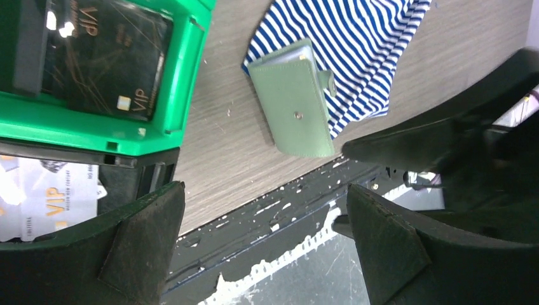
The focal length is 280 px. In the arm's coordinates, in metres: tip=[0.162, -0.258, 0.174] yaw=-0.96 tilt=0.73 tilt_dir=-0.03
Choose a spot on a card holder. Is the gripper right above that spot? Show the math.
Card holder: pixel (290, 84)
Where the gripper would land: (194, 129)
Error right in the picture ≈ 0.082 m
Error up in the picture ≈ 0.047 m
Picture right, in the arm's axes = (cos(yaw), sin(yaw)) = (cos(-0.96), sin(-0.96)) = (0.574, -0.819)
Picture up, in the arm's axes = (-sin(yaw), cos(yaw)) = (0.819, 0.574)
Move = error right × picture right + error up × picture up = 0.082 × (0.574, -0.819) + 0.047 × (0.819, 0.574) = (0.086, -0.040) m
New position = tip + move = (0.162, -0.258) + (0.086, -0.040) = (0.248, -0.298) m
Length of the move = √(0.086² + (-0.040)²) = 0.095 m
Lined up (within 0.02 m)? 0.095 ≥ 0.02, so no
